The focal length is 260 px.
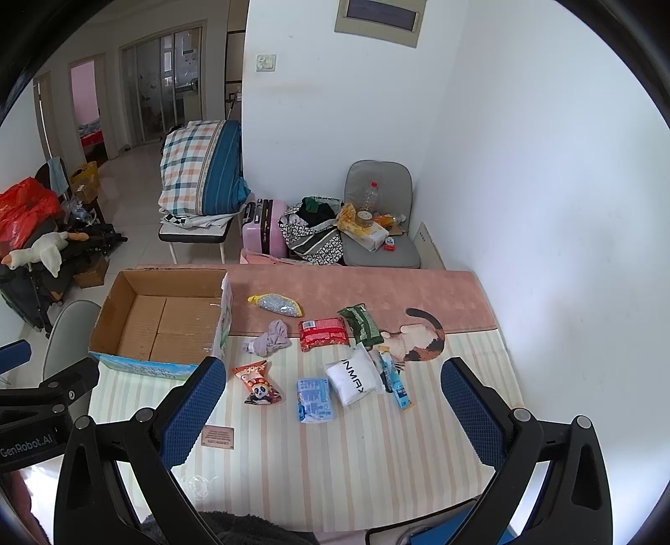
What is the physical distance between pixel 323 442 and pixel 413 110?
4.536 feet

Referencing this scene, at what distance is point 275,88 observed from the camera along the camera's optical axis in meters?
0.932

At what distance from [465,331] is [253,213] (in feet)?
3.666

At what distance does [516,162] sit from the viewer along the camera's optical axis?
1.937ft

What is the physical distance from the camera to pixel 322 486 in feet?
1.312

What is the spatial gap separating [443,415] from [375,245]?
0.896m

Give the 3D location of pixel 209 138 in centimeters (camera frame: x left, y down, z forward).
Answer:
(67.8, -79.4, 113.4)

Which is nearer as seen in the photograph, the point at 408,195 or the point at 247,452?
the point at 247,452

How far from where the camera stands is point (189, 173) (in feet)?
3.692

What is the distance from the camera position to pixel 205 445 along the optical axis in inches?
16.28

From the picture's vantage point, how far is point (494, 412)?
0.066 m

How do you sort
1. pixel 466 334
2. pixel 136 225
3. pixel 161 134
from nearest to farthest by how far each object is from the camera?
pixel 466 334
pixel 136 225
pixel 161 134

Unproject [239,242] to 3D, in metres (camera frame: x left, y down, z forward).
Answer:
(0.701, -0.306, 1.820)

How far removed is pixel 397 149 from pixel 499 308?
3.123 feet

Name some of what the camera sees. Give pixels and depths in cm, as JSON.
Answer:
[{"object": "blue tube", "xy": [396, 384], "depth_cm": 54.5}, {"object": "empty open cardboard box", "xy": [163, 323], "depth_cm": 57.3}, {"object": "red packet", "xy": [322, 333], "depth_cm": 60.7}, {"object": "white folded cloth", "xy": [354, 382], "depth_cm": 50.9}, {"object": "lilac cloth", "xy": [270, 338], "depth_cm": 56.4}, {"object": "yellow-ended glitter pouch", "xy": [278, 304], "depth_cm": 63.3}]

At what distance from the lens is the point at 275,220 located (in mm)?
1260

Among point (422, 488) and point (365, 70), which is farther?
point (365, 70)

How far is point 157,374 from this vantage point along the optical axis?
0.460 m
